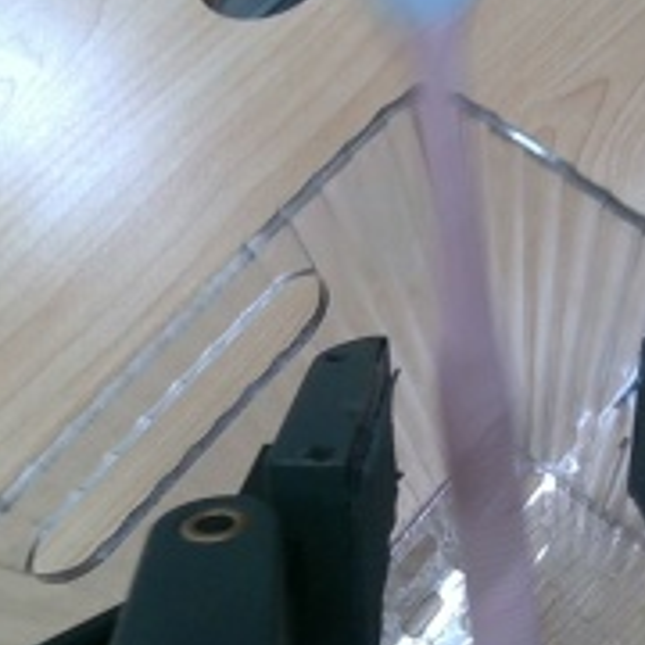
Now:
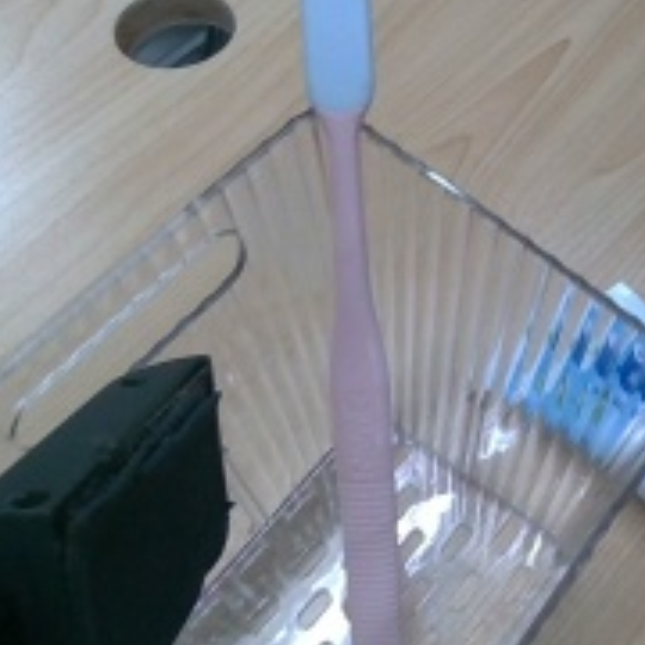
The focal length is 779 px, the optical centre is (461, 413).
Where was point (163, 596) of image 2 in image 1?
on the gripper
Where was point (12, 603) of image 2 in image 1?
on the gripper
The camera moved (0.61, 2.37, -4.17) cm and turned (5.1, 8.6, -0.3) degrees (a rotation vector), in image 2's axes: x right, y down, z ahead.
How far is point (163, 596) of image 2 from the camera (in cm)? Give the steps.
Same point in image 1: it moves with the camera, so can't triangulate
Estimated depth: about 8.6 cm
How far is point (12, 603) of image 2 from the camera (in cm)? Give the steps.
Same point in image 1: it moves with the camera, so can't triangulate
Estimated depth: about 7.0 cm
